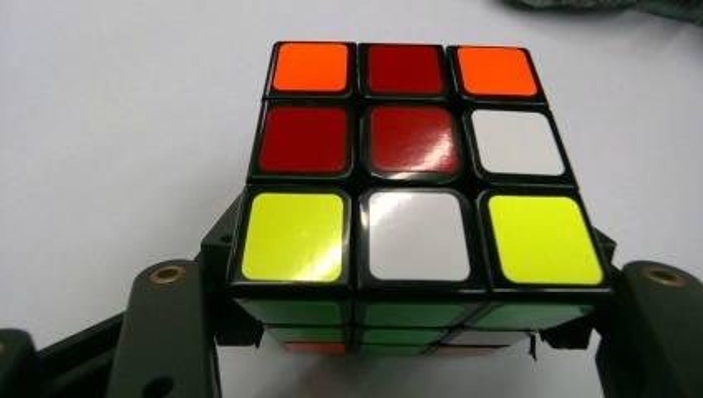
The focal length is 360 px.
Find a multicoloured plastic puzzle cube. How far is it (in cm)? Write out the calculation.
Pixel: (416, 251)
Opposite edges: (242, 196), (580, 202)
Size in pixels = √((580 − 242)² + (202 − 196)²) = 338 px
Actual size ≈ 6.2 cm
Distance from the camera = focal length × actual size / size in pixels = 360 × 6.2 / 338 = 6.6 cm
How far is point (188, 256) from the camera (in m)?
0.116
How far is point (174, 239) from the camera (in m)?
0.119
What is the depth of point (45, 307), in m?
0.107
